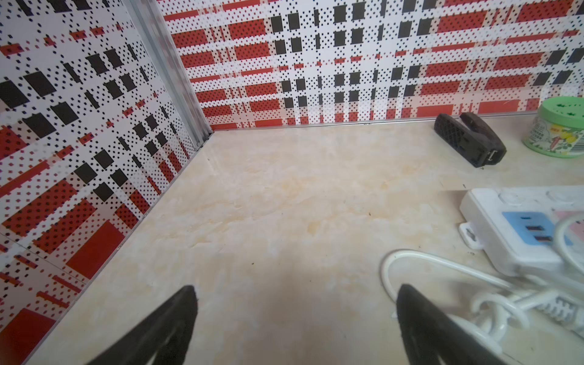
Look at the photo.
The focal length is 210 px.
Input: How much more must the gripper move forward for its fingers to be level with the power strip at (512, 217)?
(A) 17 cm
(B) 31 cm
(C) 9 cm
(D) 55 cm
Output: C
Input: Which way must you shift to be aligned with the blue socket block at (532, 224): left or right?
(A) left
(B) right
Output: B
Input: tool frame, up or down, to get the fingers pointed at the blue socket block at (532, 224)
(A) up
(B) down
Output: B
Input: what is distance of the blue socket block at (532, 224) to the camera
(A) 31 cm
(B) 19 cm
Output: B
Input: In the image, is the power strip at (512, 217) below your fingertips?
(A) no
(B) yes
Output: A
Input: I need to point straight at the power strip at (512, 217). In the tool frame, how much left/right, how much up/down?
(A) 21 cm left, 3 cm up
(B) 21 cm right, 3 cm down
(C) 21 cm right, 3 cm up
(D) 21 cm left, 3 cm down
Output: B
